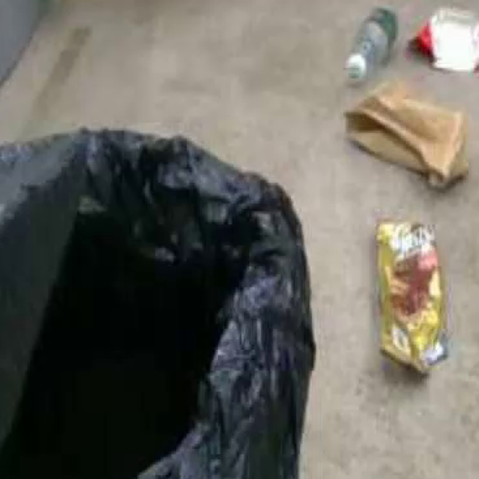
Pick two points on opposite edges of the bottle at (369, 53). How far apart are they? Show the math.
Actual span ≈ 13.6 cm
Edges: (358, 82), (387, 9)
Span in the image = √((387 − 358)² + (82 − 9)²) = 79 px
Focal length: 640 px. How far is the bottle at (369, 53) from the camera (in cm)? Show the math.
Distance from the camera = focal length × actual span / span in the image = 640 × 13.6 / 79 = 110.2 cm
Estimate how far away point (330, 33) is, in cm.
125.6
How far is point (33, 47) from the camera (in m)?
1.289
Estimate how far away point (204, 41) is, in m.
1.267
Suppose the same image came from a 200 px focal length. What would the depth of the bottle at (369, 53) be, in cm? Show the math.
Distance from the camera = focal length × actual span / span in the image = 200 × 13.6 / 79 = 34.4 cm
